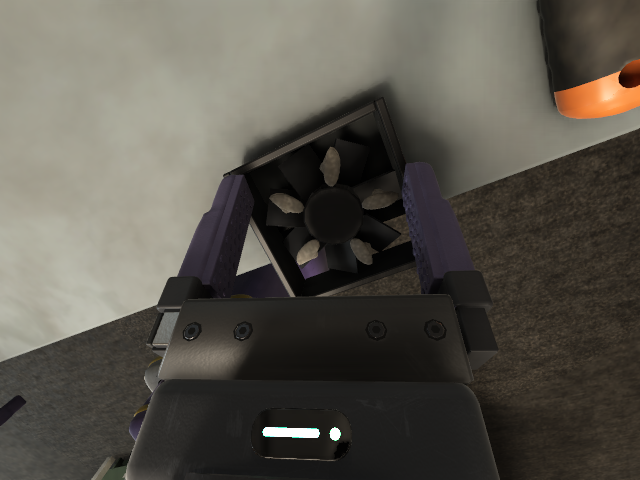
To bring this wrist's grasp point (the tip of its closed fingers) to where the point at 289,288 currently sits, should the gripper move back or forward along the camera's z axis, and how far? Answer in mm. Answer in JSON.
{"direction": "forward", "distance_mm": 26}

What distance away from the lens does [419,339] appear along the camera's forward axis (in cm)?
6.3

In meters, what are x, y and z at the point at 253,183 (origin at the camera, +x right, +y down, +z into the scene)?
(-0.037, -0.031, 0.158)

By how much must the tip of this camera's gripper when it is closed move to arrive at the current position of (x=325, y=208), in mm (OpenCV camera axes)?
(1, 10, 11)

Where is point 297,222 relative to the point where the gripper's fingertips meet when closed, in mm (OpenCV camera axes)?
(-14, 16, 21)

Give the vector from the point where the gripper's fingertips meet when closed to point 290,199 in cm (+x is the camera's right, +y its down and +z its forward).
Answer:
(-1.6, 0.6, 1.1)

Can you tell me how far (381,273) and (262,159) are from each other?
0.265 feet

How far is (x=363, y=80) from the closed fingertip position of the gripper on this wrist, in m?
0.056

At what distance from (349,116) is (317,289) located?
0.294ft

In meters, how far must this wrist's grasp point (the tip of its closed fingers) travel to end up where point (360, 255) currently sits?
0.043

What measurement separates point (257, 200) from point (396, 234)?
7.6 cm

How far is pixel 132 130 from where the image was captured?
0.510 feet

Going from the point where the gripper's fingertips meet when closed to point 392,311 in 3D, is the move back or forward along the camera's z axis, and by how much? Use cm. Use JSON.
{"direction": "back", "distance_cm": 6.0}

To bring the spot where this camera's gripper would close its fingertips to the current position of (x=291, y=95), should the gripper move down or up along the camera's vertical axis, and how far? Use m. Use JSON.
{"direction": "up", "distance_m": 0.047}

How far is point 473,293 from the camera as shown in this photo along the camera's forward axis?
7.7cm

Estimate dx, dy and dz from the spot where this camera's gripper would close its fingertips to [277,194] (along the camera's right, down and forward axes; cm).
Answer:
(-2.3, 0.3, 1.1)

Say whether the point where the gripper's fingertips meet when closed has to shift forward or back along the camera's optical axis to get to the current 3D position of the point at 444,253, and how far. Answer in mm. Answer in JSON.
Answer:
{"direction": "back", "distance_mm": 41}

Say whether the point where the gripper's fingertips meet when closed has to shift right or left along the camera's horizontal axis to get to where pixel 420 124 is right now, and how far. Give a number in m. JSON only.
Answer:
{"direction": "right", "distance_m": 0.048}

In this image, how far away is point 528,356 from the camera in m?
1.196

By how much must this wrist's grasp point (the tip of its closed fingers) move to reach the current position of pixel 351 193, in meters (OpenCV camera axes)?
(0.013, 0.003, 0.007)
